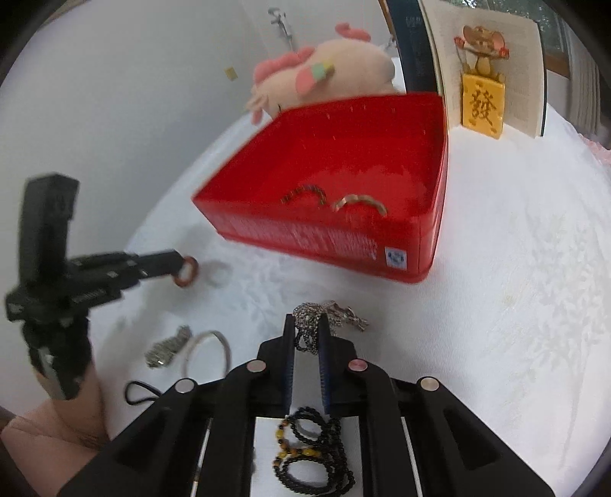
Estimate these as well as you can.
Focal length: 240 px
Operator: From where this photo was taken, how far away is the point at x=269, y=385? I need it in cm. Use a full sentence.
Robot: The camera sees the point at x=269, y=385 at a depth of 6.9cm.
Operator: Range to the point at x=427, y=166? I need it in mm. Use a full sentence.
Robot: Relative to the camera, the point at x=427, y=166 sits at a depth of 229mm.
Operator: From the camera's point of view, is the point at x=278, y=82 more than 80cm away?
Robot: No.
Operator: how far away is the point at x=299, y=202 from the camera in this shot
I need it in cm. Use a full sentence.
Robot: The z-distance from the camera to the point at x=299, y=202 is 26.9cm.
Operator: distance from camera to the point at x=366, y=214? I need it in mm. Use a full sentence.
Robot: The camera is separated from the point at x=366, y=214 by 129mm.
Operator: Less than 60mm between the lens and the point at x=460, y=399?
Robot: No.
